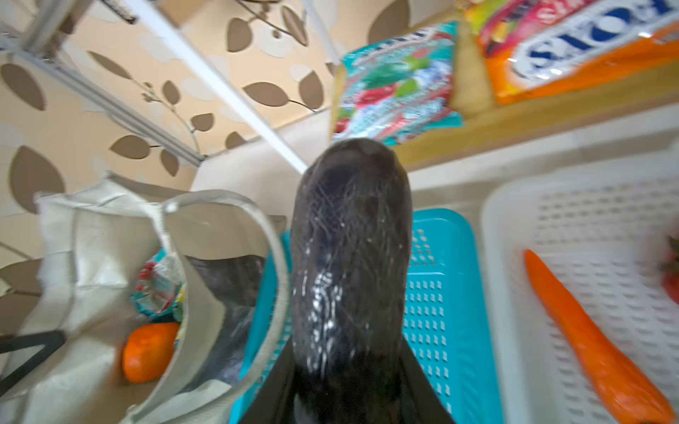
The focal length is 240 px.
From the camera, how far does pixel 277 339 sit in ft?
0.91

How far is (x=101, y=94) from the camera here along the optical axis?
650 mm

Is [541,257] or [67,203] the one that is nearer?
[541,257]

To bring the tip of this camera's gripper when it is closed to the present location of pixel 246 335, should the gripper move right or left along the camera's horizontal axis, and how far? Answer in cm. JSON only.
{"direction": "left", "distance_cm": 12.6}

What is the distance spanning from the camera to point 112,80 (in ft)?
2.05

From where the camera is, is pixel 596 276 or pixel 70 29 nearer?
pixel 596 276

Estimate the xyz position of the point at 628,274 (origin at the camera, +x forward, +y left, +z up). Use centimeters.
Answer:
(22.9, -27.0, -6.3)

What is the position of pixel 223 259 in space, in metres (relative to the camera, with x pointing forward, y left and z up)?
(0.317, 0.166, -0.068)

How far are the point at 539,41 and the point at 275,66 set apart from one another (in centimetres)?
52.6

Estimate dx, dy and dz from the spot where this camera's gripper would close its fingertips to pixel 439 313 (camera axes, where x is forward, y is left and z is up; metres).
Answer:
(0.198, -0.113, -0.073)

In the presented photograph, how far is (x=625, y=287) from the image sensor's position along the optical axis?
226mm

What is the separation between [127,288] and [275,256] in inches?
9.29

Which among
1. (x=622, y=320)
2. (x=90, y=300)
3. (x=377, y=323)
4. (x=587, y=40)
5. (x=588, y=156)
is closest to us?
(x=377, y=323)

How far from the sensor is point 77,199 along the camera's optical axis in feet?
1.02

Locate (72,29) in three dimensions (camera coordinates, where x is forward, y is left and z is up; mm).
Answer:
(523, 605, 361)

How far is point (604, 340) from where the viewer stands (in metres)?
0.20

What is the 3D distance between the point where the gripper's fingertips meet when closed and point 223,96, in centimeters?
15.9

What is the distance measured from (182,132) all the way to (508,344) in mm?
938

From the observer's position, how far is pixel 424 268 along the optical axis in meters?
0.32

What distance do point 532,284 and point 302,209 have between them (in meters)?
0.29

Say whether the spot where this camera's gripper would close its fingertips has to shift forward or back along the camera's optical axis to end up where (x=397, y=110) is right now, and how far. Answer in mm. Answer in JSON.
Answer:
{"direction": "forward", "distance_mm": 112}

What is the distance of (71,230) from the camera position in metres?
0.31

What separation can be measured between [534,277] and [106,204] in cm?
52.1

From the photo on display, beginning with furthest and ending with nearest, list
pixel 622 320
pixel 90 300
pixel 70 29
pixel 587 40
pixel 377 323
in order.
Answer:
pixel 70 29 → pixel 90 300 → pixel 622 320 → pixel 587 40 → pixel 377 323

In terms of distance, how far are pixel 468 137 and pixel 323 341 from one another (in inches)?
7.57

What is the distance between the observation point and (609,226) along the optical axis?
0.22 metres

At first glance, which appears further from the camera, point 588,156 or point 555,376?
point 588,156
